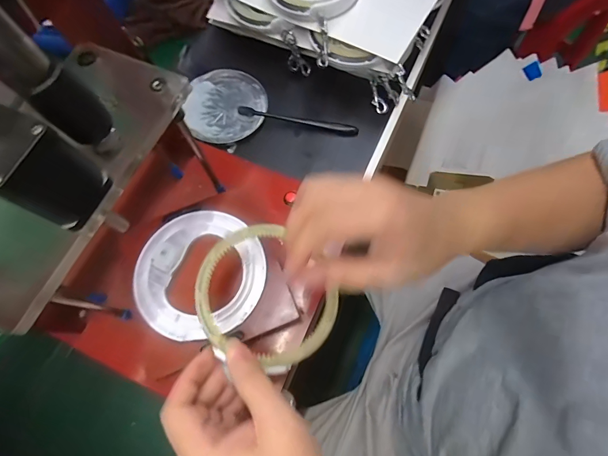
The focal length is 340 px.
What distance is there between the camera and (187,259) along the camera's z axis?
0.363 meters

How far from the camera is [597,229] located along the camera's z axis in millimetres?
305

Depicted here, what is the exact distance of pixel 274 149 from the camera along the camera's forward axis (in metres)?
0.507

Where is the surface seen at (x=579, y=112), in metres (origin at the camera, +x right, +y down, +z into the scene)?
(0.641, -0.268, 0.798)

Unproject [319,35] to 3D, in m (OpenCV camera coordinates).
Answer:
(0.021, -0.263, 0.468)

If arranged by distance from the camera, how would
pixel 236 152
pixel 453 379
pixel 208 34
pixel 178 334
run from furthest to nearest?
pixel 208 34 → pixel 236 152 → pixel 453 379 → pixel 178 334

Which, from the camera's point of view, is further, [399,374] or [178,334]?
[399,374]

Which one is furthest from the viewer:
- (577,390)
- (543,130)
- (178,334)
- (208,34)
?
(543,130)

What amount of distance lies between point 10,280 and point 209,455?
17.5 centimetres

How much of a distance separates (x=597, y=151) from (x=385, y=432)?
0.444 m

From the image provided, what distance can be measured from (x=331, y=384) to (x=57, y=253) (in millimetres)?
623

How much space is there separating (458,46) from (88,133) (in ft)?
3.653

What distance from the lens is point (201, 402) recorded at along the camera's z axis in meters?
0.267

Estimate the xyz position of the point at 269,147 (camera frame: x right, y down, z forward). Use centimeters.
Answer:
(-5.1, -11.9, 50.7)

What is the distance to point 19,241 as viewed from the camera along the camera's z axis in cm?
24.3

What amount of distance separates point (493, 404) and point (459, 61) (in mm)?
1069

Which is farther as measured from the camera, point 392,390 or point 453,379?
point 392,390

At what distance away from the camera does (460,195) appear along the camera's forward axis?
0.999 feet

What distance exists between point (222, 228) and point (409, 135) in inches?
33.93

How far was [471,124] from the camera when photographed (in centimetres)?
92.2

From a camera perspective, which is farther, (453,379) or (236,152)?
(236,152)

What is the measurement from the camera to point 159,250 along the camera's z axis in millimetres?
355

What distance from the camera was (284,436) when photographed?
0.230 meters
